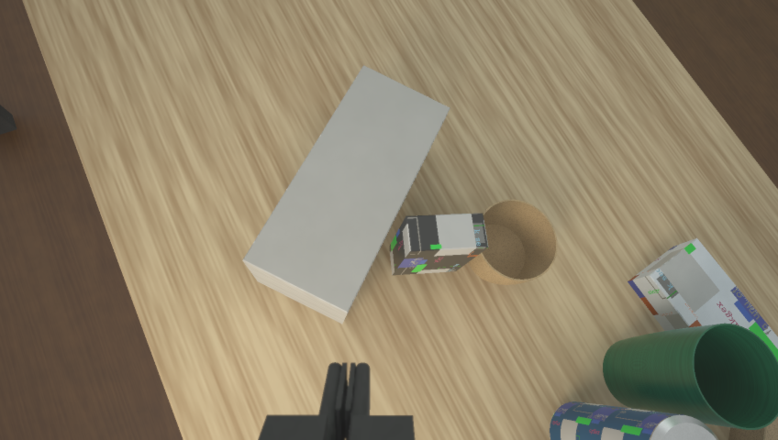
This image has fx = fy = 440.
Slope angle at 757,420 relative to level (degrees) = 90
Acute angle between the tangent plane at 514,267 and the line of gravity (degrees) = 90
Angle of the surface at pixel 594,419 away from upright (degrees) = 0
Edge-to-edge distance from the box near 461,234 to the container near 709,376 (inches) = 6.2
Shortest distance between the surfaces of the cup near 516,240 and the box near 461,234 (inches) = 0.2
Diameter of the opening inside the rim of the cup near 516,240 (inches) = 2.8
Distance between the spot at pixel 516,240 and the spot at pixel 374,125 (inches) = 7.3
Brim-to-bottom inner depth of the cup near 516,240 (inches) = 1.9
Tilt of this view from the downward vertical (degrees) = 20
